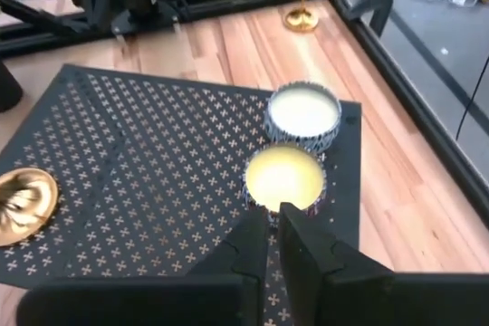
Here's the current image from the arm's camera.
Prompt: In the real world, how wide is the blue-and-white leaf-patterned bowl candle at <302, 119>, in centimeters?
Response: 5.9 cm.

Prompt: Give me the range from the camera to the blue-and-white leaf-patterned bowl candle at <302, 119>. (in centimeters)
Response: 23.5 cm.

